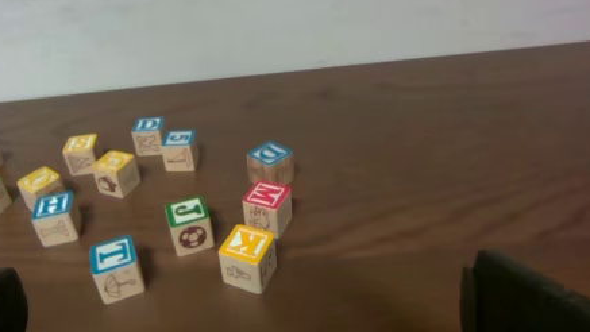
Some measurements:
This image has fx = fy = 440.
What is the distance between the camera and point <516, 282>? That's 84 millimeters.
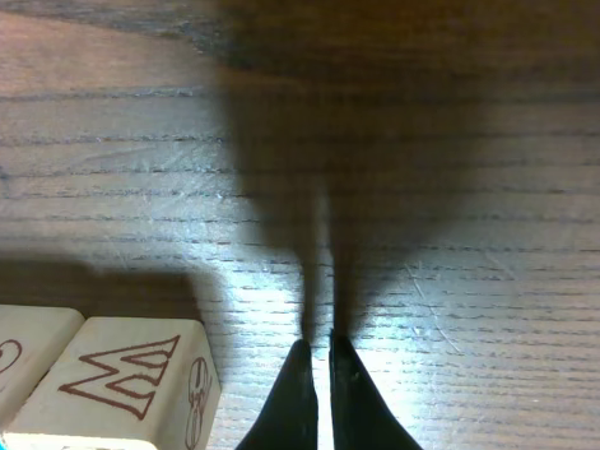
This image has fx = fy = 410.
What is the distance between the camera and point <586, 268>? That's 79 millimeters.
